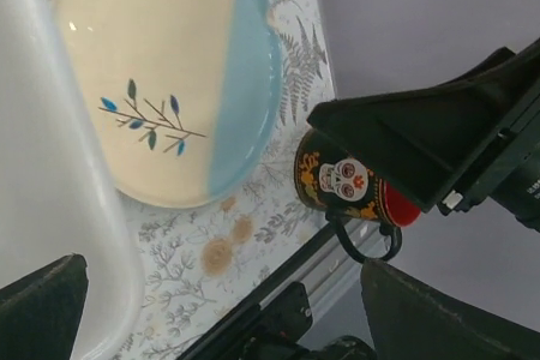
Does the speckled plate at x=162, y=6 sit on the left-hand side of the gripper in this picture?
yes
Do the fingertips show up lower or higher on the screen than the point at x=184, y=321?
higher
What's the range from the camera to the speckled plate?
32.6 cm
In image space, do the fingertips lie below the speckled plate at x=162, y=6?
yes
